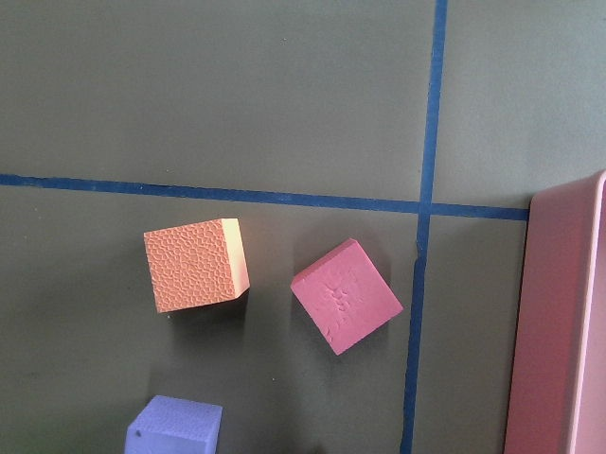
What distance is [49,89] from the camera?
14.94 inches

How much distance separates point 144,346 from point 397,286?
22.6cm

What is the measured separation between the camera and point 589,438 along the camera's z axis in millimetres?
373

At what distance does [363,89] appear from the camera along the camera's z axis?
1.224 ft

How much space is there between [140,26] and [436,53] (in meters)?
0.25

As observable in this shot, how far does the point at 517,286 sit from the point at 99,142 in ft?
1.25

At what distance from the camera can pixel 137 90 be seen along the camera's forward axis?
37.8 cm

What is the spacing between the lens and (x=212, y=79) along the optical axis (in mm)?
376

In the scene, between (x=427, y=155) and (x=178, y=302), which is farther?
(x=427, y=155)

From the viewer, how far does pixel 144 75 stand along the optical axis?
1.238 feet

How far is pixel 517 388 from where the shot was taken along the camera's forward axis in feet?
1.19

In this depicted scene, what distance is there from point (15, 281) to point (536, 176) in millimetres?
460

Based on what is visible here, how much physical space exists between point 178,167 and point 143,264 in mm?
89

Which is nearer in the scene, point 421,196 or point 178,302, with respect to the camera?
point 178,302

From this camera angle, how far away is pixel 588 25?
14.45 inches

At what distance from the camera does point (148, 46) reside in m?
0.38

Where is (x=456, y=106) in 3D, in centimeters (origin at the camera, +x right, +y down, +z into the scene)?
(13.0, -10.1, 37.2)

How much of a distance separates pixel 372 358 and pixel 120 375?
0.22 m

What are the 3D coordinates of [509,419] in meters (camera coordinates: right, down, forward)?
(0.175, 0.165, 0.371)

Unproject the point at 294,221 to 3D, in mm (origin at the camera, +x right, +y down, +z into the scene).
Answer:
(-8, -3, 377)

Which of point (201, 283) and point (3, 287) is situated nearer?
point (201, 283)
